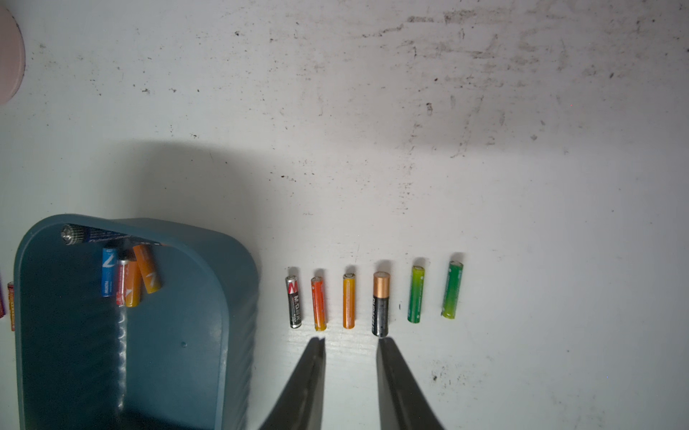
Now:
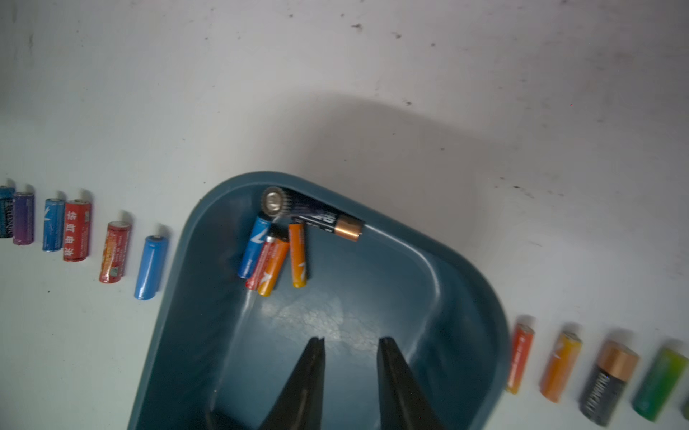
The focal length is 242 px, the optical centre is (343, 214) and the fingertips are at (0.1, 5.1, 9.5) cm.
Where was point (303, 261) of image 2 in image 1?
[151, 271]
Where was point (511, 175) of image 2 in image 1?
[277, 168]
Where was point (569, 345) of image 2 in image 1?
[345, 283]
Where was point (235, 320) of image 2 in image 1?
[118, 333]
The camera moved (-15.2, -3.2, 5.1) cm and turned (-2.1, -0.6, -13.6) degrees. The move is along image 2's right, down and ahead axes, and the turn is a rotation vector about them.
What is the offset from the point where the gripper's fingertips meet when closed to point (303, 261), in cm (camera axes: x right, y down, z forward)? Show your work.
In image 1: (151, 271)
Lens distortion: small
Without the rotation = (151, 271) rotated by (2.1, 0.6, 13.6) degrees = (149, 216)
Parallax in x = 149 - 303 = -154 px
Pixels from centre = 149 - 343 = -194 px
Depth = (focal length * move right - pixels from centre * move ahead) / parallax = (242 * (-15.2) - (-194) * 5.1) / (-154) = (-3678.4 - (-989.4)) / (-154) = -2689 / (-154) = 17.5 cm
Right of the camera ≈ -2.9 cm
Down from the camera ≈ 3.1 cm
From the fingertips = (right, down, depth) - fingertips = (-2.9, 3.1, 17.5) - (0.1, 5.1, 9.5) = (-3.0, -2.0, 8.0) cm
Is that point where the fingertips would close? no
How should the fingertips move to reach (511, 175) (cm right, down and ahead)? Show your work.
In image 1: (277, 168)
Lens distortion: small
Without the rotation = (277, 168) rotated by (2.1, 0.6, 13.6) degrees = (293, 145)
Parallax in x = 293 - 511 = -218 px
Pixels from centre = 293 - 343 = -50 px
Depth = (focal length * move right - pixels from centre * move ahead) / parallax = (242 * (-15.2) - (-50) * 5.1) / (-218) = (-3678.4 - (-255)) / (-218) = -3423.4 / (-218) = 15.7 cm
Right of the camera = (x - centre x) * depth / focal length = (511 - 343) * 15.7 / 242 = 10.9 cm
Down from the camera = (y - centre y) * depth / focal length = (175 - 214) * 15.7 / 242 = -2.5 cm
From the fingertips = (right, down, depth) - fingertips = (10.9, -2.5, 15.7) - (0.1, 5.1, 9.5) = (10.8, -7.6, 6.2) cm
Is that point where the fingertips would close? no
